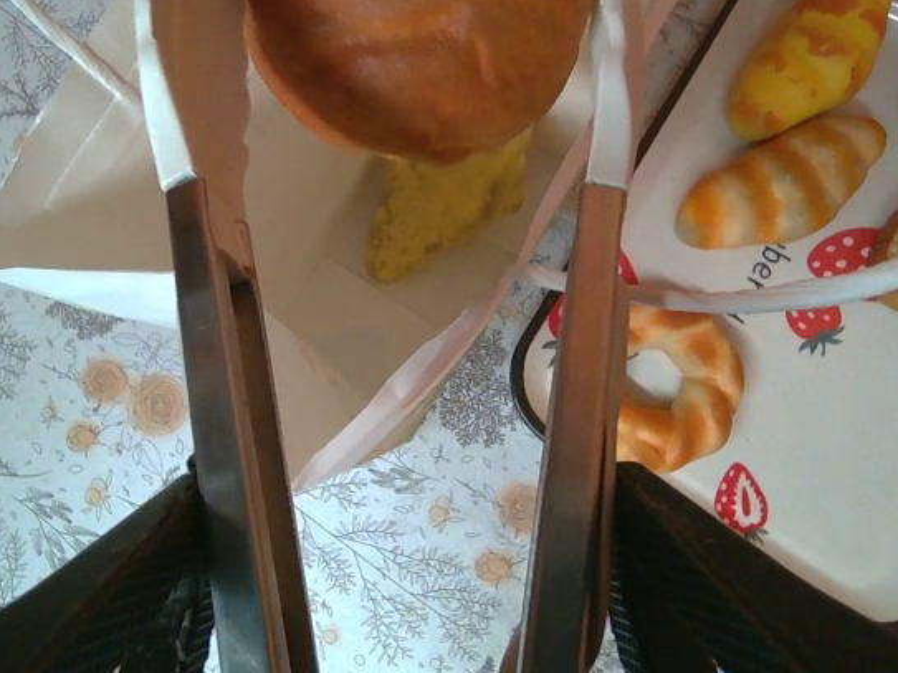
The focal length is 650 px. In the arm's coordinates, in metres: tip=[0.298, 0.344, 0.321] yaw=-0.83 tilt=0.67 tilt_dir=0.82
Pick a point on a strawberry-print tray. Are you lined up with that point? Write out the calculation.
Strawberry-print tray: pixel (816, 475)
Going straight down, the gripper lands at: (440, 432)
Error right in the picture ≈ 0.218 m
Error up in the picture ≈ -0.028 m
Picture right, in the arm's axes = (cos(yaw), sin(yaw)) = (cos(-0.83), sin(-0.83)) = (0.675, -0.738)
Picture up, in the arm's axes = (-sin(yaw), cos(yaw)) = (0.738, 0.675)
Move = error right × picture right + error up × picture up = 0.218 × (0.675, -0.738) + (-0.028) × (0.738, 0.675) = (0.126, -0.180) m
Goal = tip + move = (0.298, 0.344) + (0.126, -0.180) = (0.424, 0.164) m
Length of the move = √(0.126² + (-0.180)²) = 0.220 m
Lined up (within 0.02 m)? 0.220 ≥ 0.02, so no
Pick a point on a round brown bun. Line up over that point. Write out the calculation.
Round brown bun: pixel (419, 7)
Going straight down, the gripper lands at: (440, 432)
Error right in the picture ≈ 0.002 m
Error up in the picture ≈ 0.096 m
Picture right, in the arm's axes = (cos(yaw), sin(yaw)) = (cos(-0.83), sin(-0.83)) = (0.675, -0.738)
Picture up, in the arm's axes = (-sin(yaw), cos(yaw)) = (0.738, 0.675)
Move = error right × picture right + error up × picture up = 0.002 × (0.675, -0.738) + 0.096 × (0.738, 0.675) = (0.072, 0.063) m
Goal = tip + move = (0.298, 0.344) + (0.072, 0.063) = (0.370, 0.407) m
Length of the move = √(0.072² + 0.063²) = 0.096 m
Lined up before the move (within 0.02 m)? 0.096 ≥ 0.02, so no
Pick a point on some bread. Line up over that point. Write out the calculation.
Bread: pixel (779, 192)
Going straight down, the gripper lands at: (440, 432)
Error right in the picture ≈ 0.198 m
Error up in the picture ≈ 0.132 m
Picture right, in the arm's axes = (cos(yaw), sin(yaw)) = (cos(-0.83), sin(-0.83)) = (0.675, -0.738)
Picture up, in the arm's axes = (-sin(yaw), cos(yaw)) = (0.738, 0.675)
Move = error right × picture right + error up × picture up = 0.198 × (0.675, -0.738) + 0.132 × (0.738, 0.675) = (0.231, -0.057) m
Goal = tip + move = (0.298, 0.344) + (0.231, -0.057) = (0.529, 0.287) m
Length of the move = √(0.231² + (-0.057)²) = 0.238 m
Lined up before the move (within 0.02 m)? 0.238 ≥ 0.02, so no
